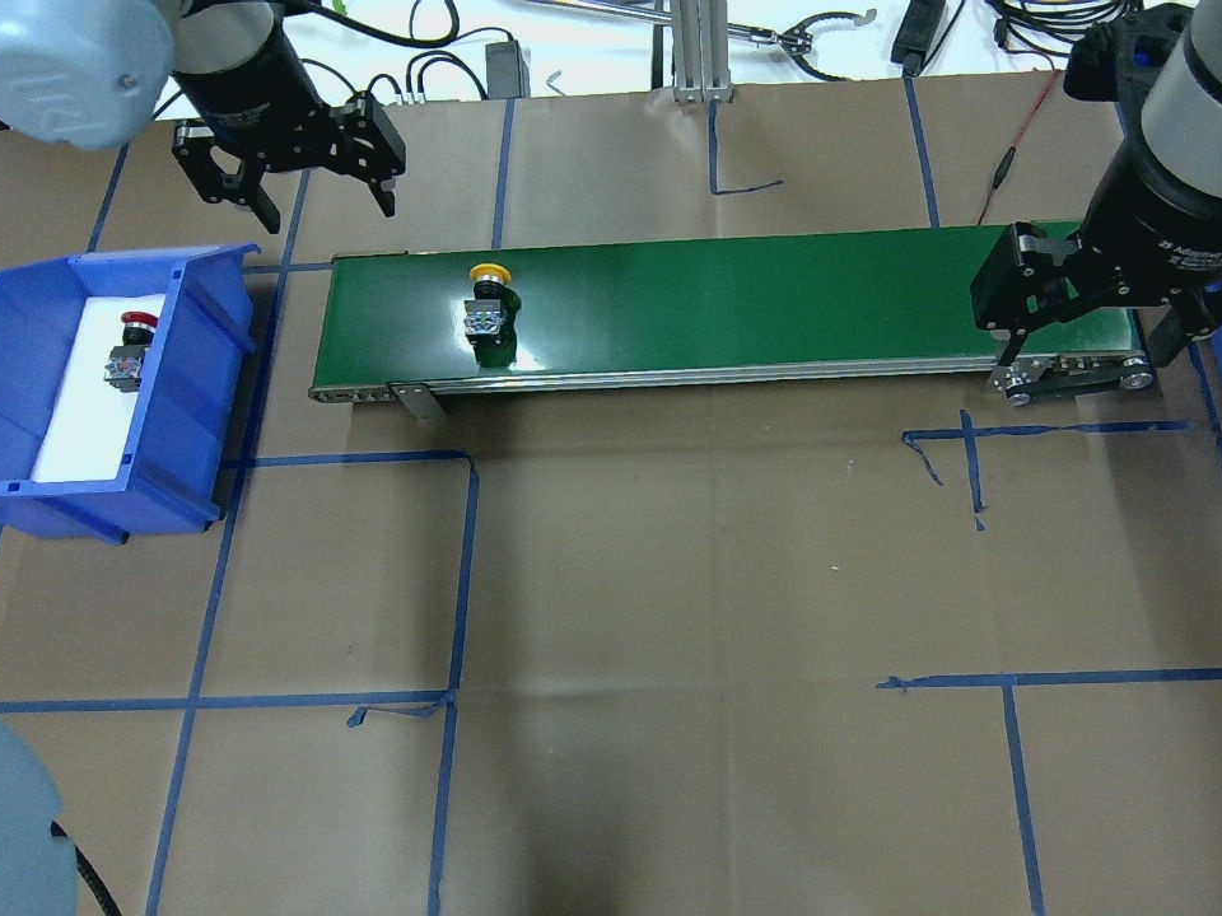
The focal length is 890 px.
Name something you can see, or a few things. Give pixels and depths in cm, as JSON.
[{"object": "red black power wire", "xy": [1003, 168], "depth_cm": 100.3}, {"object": "aluminium frame post", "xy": [700, 31], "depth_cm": 97.8}]
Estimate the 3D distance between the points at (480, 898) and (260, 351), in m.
0.600
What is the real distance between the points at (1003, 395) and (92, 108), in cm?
75.4
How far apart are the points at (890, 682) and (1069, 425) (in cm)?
31.4
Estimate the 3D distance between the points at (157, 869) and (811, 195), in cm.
90.4
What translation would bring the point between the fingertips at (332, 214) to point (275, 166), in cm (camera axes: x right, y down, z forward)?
-1.4, -1.7, -6.6
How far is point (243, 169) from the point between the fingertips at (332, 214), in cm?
8.1
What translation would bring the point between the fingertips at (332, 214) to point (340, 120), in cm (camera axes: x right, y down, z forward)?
4.1, -4.2, -8.7
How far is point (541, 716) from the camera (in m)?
0.786
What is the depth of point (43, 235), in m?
1.048
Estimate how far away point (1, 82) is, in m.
0.391
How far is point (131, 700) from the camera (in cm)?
80.8
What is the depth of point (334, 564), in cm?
86.1
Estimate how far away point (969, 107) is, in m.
1.044
